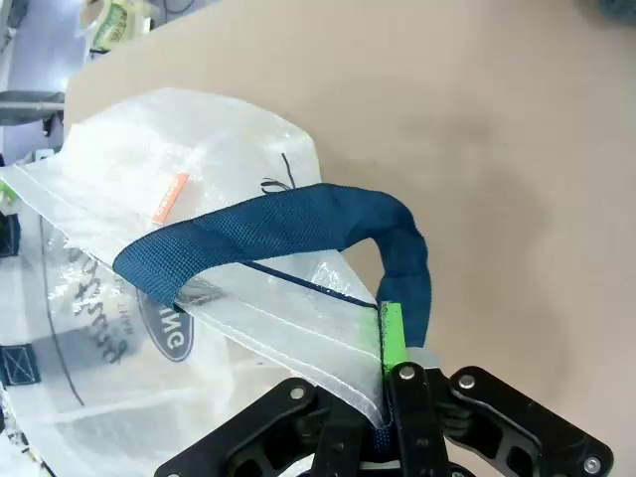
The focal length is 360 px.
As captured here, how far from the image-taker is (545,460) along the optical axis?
0.200ft

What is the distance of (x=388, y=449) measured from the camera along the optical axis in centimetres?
8.3

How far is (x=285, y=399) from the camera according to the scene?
0.096 metres

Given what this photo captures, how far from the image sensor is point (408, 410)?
3.26 inches

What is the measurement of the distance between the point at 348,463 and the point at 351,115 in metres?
0.252

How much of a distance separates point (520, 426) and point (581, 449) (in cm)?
1.9

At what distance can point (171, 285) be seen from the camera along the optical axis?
11.8 centimetres

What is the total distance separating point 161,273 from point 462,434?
112 millimetres

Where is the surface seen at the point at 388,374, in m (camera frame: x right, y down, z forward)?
(0.023, 0.038, 0.104)

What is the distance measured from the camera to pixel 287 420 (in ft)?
0.299

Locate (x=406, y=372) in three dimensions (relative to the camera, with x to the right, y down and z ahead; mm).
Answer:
(27, 36, 99)

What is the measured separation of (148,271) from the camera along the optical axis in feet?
0.388

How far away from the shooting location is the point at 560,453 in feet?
0.200

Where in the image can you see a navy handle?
(299,232)
